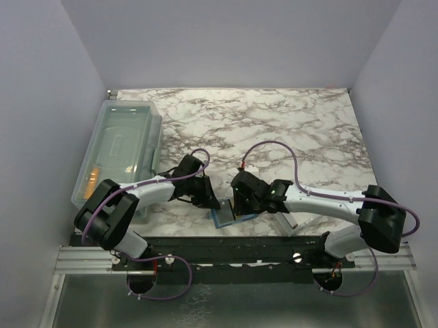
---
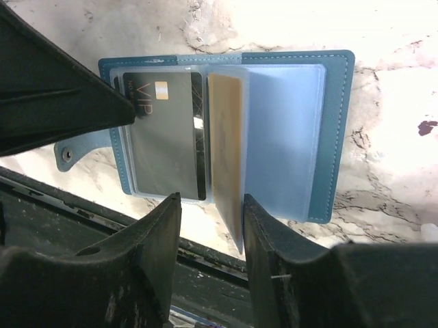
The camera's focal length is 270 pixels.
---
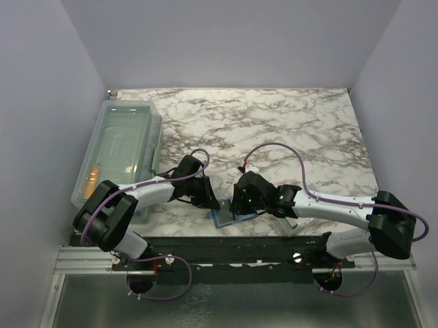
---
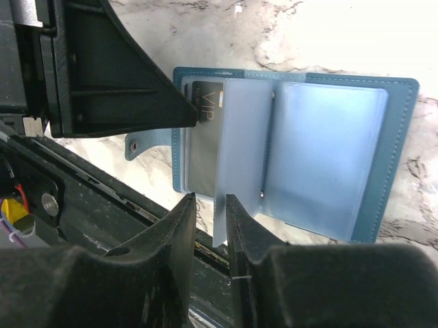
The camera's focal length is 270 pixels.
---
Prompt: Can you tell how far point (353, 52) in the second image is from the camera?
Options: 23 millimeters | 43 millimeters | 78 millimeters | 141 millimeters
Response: 141 millimeters

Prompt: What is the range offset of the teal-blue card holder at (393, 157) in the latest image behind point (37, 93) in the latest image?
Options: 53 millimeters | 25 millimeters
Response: 25 millimeters

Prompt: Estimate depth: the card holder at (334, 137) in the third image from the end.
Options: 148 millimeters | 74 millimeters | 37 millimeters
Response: 148 millimeters

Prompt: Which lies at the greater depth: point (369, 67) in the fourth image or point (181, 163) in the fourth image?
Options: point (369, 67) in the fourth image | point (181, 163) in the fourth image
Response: point (181, 163) in the fourth image

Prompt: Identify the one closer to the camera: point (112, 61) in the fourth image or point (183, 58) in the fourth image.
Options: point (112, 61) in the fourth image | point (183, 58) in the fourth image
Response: point (112, 61) in the fourth image

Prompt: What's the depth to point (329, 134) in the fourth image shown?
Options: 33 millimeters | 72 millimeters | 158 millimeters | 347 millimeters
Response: 158 millimeters

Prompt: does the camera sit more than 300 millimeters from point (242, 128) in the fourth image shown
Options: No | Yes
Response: No

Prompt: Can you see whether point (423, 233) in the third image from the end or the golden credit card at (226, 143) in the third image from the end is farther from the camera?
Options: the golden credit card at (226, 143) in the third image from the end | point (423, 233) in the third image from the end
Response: point (423, 233) in the third image from the end

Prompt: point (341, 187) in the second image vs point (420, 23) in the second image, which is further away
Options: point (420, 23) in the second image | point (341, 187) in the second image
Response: point (341, 187) in the second image

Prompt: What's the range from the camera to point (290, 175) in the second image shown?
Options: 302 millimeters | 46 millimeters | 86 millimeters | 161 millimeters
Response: 161 millimeters

